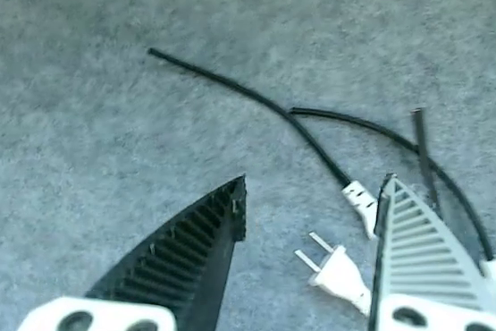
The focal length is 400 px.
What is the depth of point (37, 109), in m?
0.247
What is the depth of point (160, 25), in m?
0.233
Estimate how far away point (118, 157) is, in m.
0.239
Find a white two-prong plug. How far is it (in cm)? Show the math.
Location: (336, 272)
Endpoints: (322, 288), (357, 269)
Size in the image = sqrt((357 - 322)^2 + (288 - 269)^2) = 40 px
Actual size ≈ 2.2 cm
Distance from the camera = focal length * actual size / size in the image = 400 * 2.2 / 40 = 22.0 cm
